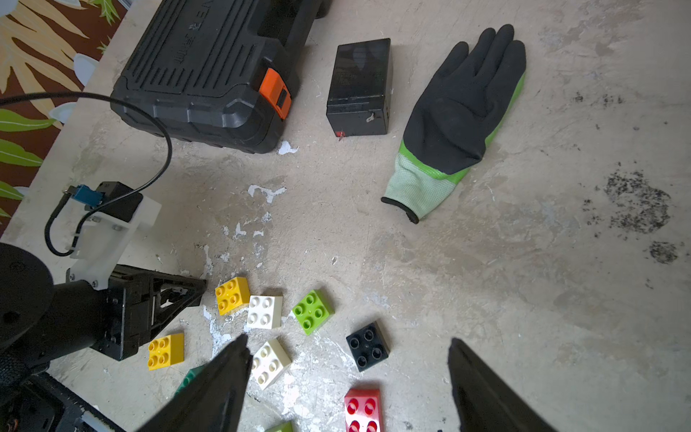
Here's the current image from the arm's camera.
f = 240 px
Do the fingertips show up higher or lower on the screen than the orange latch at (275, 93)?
lower
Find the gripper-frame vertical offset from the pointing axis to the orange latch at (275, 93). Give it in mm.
79 millimetres up
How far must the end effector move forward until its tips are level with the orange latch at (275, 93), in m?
about 0.284 metres
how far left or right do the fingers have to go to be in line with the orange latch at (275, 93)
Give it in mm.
92 millimetres left
